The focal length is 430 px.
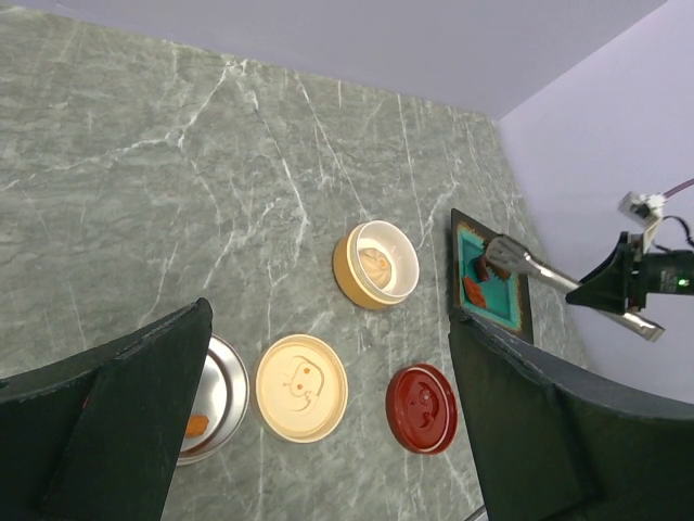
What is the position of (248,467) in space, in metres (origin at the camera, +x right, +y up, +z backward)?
(-0.097, -0.205, -0.424)

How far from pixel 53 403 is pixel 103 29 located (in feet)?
1.891

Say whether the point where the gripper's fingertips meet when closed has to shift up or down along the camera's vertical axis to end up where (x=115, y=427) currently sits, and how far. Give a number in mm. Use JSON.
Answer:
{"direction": "down", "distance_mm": 17}

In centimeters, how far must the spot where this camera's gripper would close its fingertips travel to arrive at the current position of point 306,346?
36.2

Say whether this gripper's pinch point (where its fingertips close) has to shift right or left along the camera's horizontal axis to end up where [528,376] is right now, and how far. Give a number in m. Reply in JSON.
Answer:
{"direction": "right", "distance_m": 0.043}

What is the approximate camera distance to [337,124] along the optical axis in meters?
0.689

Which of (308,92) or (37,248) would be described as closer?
(37,248)

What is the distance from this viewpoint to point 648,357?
87.2cm

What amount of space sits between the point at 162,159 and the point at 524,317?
64.9 cm

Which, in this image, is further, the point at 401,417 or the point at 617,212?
the point at 617,212

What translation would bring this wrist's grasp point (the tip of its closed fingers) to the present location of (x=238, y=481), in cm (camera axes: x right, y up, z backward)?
(-10.0, -19.6, -26.4)

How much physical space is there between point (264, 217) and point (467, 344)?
44.6 cm

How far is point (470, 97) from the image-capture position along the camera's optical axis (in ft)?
3.059

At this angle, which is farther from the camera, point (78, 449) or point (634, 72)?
point (634, 72)

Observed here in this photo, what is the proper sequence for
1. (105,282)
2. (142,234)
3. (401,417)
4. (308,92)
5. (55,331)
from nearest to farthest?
(55,331) → (105,282) → (142,234) → (401,417) → (308,92)

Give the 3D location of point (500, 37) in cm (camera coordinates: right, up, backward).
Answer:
(28.2, 41.0, -76.5)

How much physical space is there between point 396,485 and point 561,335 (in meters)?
0.539

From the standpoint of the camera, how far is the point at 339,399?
498 millimetres

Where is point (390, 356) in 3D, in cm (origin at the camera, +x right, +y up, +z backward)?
(6.2, -12.8, -58.4)

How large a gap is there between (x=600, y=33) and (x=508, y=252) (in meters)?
0.540

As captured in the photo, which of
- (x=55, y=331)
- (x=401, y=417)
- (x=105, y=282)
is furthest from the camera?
(x=401, y=417)

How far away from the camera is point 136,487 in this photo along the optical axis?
0.098 meters

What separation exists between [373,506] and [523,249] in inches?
16.82

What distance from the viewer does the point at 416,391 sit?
22.68 inches

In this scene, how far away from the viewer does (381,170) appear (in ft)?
2.343

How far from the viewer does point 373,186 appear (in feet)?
2.260

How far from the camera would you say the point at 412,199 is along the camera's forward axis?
0.737 m
